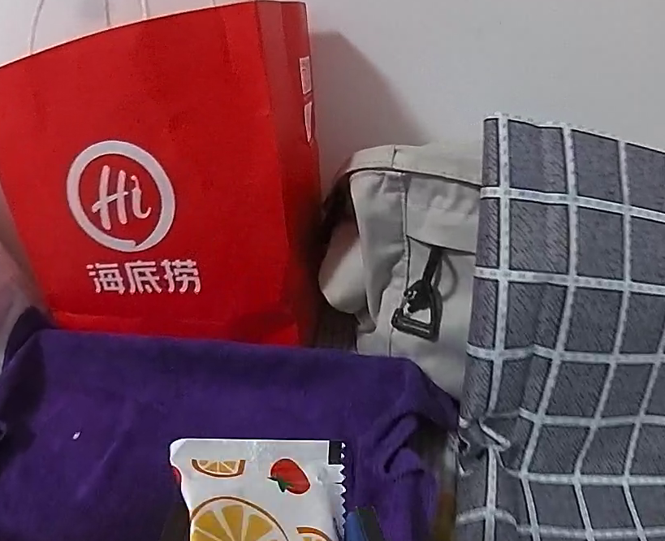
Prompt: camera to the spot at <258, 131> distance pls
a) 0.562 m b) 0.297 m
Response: b

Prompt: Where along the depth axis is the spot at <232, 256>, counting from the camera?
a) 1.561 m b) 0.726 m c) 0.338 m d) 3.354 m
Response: c

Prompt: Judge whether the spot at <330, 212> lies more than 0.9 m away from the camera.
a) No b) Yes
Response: a

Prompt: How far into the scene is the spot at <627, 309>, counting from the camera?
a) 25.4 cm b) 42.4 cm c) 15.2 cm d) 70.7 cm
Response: a

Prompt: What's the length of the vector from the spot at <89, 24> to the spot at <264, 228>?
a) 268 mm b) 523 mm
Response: a

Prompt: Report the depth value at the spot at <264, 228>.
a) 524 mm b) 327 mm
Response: b

